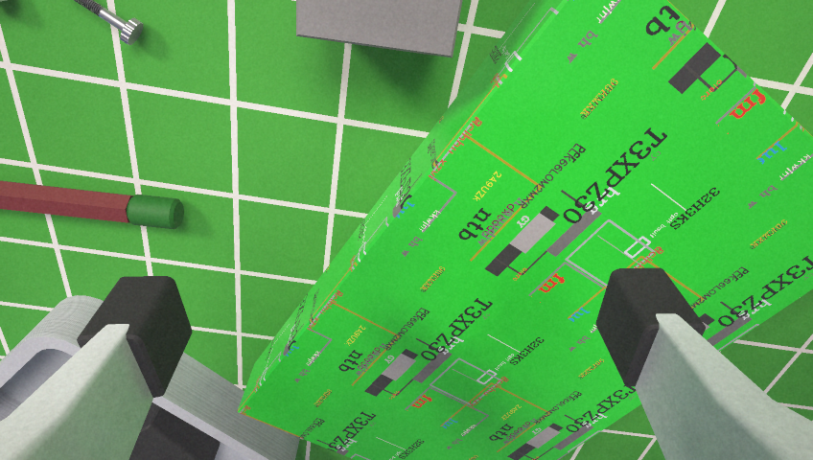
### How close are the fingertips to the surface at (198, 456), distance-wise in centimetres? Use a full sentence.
The straight-line distance between the gripper tips and the surface at (198, 456) is 17.5 centimeters.

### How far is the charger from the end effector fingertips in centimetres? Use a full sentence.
The gap from the gripper tips to the charger is around 16.8 centimeters.

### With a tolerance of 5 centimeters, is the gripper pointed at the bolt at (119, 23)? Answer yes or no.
no

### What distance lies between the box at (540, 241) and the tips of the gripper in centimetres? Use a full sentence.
The box at (540, 241) lies roughly 6.3 centimeters from the fingertips.

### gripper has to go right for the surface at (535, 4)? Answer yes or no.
yes

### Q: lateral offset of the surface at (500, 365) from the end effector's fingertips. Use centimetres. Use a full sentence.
The lateral shift required before the jaws line up with the surface at (500, 365) is 3.6 centimeters right.

